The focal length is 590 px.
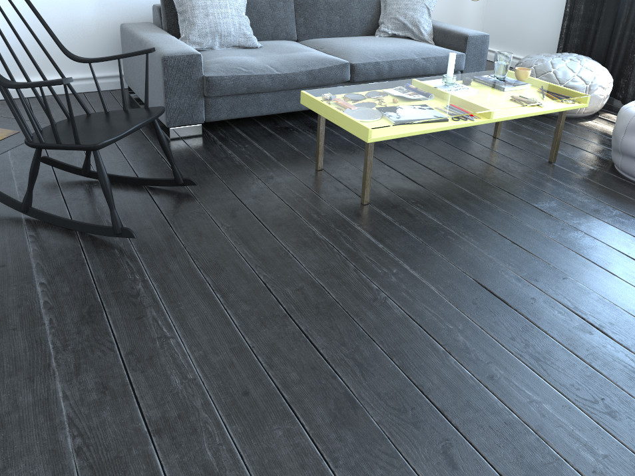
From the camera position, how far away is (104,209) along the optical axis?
8.21 ft

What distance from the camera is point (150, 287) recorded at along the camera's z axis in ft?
6.68

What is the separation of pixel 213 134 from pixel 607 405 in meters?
2.44

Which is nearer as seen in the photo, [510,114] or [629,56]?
[510,114]

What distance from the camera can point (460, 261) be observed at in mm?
2269

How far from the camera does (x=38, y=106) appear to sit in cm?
367

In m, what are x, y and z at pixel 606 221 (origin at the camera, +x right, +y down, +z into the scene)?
(1.29, -0.08, 2.63)

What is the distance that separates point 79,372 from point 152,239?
2.38 feet

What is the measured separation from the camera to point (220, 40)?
3554 mm

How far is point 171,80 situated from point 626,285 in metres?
2.35

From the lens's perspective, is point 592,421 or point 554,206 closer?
point 592,421

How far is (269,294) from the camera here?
2.03 metres

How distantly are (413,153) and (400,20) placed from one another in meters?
1.50

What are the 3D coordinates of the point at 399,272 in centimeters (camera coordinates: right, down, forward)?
(30, 13, 218)

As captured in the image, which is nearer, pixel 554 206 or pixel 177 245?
pixel 177 245

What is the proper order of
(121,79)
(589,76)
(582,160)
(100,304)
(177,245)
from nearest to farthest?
(100,304), (177,245), (121,79), (582,160), (589,76)

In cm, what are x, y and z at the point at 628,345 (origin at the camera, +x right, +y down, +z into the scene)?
(97, 33, 189)

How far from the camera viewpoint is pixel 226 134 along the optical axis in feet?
11.1

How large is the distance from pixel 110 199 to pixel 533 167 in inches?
85.5

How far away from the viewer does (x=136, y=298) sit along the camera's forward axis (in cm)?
198

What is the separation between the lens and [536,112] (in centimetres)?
284

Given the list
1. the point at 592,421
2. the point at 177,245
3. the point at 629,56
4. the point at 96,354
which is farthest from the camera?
the point at 629,56

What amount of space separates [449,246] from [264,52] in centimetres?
196
